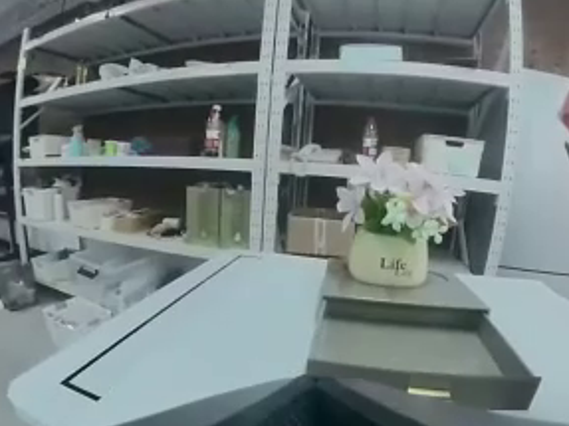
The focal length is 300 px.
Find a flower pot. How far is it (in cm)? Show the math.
Location: (381, 258)
Edges: (349, 252), (426, 268)
Size in pixels = sqrt((426 - 349)^2 + (268 - 252)^2) = 79 px
Real size: about 12.2 cm
Depth = focal length * real size / size in pixels = 300 * 12.2 / 79 = 46.3 cm
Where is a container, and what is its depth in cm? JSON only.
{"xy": [455, 157], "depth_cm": 107.9}
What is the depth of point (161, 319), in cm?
38.9
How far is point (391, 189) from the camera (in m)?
0.389
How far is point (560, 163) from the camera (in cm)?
101.3
